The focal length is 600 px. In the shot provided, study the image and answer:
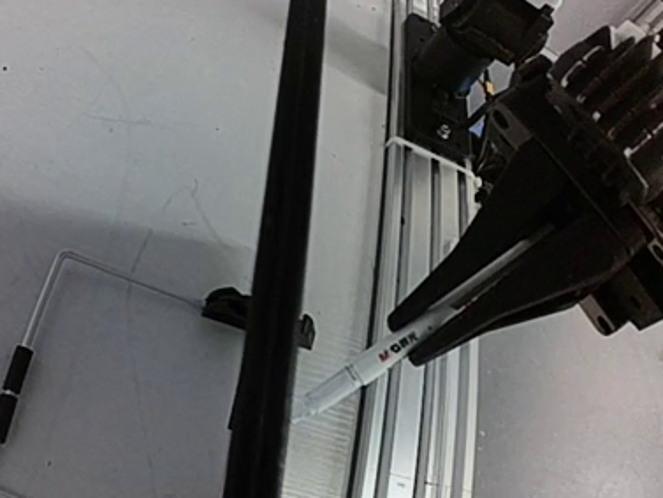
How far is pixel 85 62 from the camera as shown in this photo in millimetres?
423

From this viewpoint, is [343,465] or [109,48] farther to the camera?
[109,48]

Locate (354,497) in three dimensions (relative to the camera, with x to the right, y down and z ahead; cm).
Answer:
(1.8, 15.6, 35.7)

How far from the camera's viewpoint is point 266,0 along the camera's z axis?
561 millimetres

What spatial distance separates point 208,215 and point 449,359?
205 millimetres

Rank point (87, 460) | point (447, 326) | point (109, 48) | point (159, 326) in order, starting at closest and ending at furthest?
point (447, 326), point (87, 460), point (159, 326), point (109, 48)

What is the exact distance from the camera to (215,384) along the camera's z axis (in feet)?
1.158

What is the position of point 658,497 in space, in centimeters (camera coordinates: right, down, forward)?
(32.0, 23.2, 48.7)

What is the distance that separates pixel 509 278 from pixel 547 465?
0.321 m

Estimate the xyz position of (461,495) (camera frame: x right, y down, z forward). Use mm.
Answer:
(94, 168, 386)

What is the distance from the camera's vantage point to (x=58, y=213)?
0.355 meters

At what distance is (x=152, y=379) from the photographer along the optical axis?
1.099 ft

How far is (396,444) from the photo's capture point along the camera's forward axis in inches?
15.08

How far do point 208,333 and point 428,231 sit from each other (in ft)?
0.693

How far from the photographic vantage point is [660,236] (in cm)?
18.2

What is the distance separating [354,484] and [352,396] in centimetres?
6.1

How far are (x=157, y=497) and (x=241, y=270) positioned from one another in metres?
0.161

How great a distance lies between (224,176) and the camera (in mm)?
431

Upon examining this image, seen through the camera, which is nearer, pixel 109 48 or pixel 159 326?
pixel 159 326

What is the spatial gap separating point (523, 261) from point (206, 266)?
0.812 ft

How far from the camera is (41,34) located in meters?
0.415

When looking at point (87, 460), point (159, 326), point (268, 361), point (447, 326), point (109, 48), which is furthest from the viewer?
point (109, 48)

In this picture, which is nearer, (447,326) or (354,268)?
(447,326)
